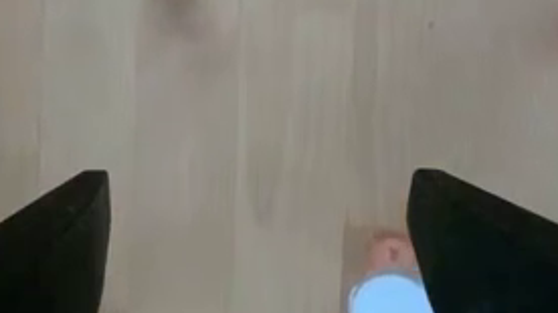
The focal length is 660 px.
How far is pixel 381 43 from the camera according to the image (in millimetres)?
264

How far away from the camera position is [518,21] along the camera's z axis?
25.7cm

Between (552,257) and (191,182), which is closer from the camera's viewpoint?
(552,257)

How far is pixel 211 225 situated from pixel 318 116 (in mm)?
65

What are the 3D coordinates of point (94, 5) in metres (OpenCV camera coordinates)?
(-0.082, -0.067, 0.276)

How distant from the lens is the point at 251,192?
0.277m

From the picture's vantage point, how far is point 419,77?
0.864 ft

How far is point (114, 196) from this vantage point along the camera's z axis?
28.5cm

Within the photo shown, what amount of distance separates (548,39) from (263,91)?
109 millimetres

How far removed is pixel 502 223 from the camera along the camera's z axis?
3.44 inches

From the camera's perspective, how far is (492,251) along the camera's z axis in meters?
0.082

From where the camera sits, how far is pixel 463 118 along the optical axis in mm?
263

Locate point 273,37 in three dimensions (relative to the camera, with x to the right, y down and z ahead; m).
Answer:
(-0.003, -0.049, 0.268)

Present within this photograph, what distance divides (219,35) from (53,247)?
203 millimetres

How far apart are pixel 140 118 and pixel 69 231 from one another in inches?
7.88

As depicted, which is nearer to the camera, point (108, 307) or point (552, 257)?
point (552, 257)

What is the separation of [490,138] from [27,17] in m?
0.202

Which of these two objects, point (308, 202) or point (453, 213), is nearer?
point (453, 213)

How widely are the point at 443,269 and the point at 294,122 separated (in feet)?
0.597

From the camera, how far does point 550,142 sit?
261 mm

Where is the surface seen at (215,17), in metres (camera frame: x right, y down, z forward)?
(-0.027, -0.059, 0.270)
